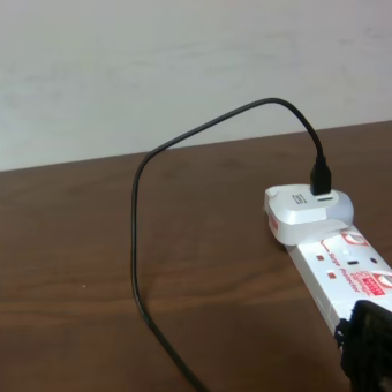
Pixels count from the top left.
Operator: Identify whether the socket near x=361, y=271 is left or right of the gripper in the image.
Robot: The socket near x=361, y=271 lies to the gripper's right.
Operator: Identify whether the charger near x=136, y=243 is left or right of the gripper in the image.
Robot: The charger near x=136, y=243 lies to the gripper's left.
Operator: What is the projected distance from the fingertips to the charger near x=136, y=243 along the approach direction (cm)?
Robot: In the gripper's forward direction, the gap from the tips to the charger near x=136, y=243 measures 28.0 cm.
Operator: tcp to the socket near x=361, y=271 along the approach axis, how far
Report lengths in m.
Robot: Depth-wise, along the approach, the socket near x=361, y=271 lies in front of the fingers by 0.171 m.
